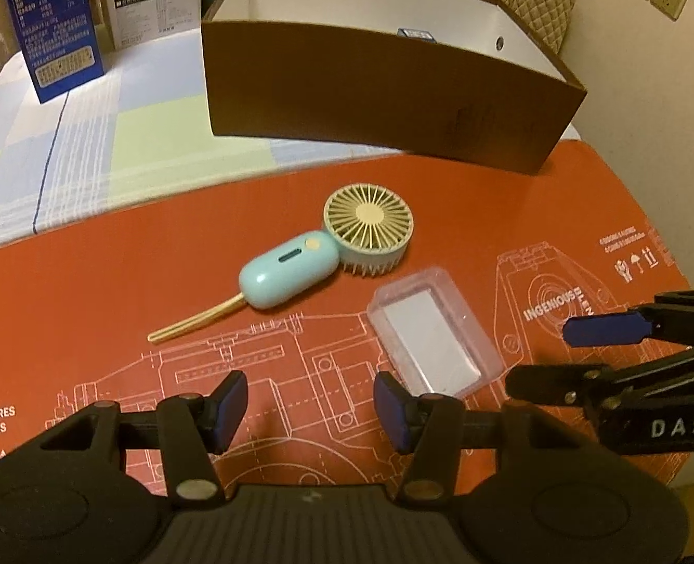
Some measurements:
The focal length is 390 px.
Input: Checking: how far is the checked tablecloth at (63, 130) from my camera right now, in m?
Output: 0.305 metres
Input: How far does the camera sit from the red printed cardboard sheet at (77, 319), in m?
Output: 0.219 metres
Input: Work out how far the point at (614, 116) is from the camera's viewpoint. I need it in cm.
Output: 75.8 centimetres
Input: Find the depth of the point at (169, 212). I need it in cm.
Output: 27.8 centimetres
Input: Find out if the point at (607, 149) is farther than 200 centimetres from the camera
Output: nope
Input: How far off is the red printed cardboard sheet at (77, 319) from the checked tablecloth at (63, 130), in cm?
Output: 23.5 centimetres
